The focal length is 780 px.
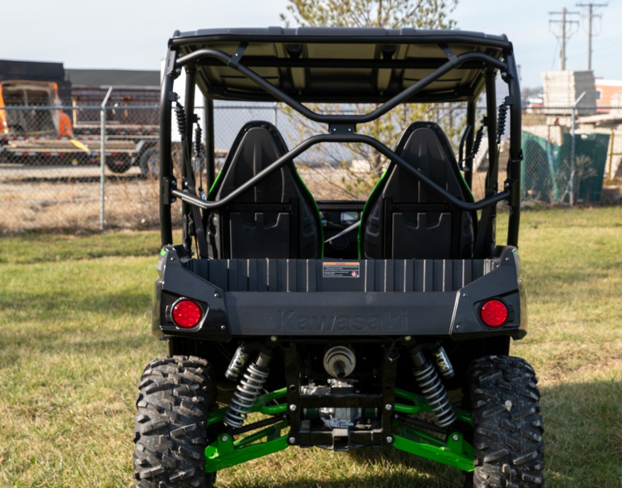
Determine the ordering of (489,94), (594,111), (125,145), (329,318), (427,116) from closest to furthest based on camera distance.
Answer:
(329,318) → (489,94) → (427,116) → (125,145) → (594,111)

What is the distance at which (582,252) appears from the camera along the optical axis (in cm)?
972

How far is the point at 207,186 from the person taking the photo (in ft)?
15.3

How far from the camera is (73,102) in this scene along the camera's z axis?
73.6 ft

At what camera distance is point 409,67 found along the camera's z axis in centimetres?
395

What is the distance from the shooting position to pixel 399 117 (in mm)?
8612

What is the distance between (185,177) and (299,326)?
94cm

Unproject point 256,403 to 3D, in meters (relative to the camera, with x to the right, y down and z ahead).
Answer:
(-0.22, 0.66, 3.24)

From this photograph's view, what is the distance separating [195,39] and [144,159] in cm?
1399

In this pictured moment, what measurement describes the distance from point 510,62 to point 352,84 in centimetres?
148

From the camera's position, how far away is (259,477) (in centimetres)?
360

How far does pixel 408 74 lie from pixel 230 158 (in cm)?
141

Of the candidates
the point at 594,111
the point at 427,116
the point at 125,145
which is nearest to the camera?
the point at 427,116

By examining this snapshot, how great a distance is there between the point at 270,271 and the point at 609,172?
565 inches

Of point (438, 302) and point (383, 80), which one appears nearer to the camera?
point (438, 302)

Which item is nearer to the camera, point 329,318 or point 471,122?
point 329,318

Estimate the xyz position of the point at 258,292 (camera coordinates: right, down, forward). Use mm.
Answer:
(-193, 180, 2912)

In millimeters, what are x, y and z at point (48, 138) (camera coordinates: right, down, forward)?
(-6267, -2506, 18830)

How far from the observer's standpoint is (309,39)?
298cm

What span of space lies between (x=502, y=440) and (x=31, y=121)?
19.6 metres

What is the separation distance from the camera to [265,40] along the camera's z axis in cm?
301

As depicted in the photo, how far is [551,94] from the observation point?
22.1 m

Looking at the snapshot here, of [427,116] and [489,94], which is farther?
[427,116]
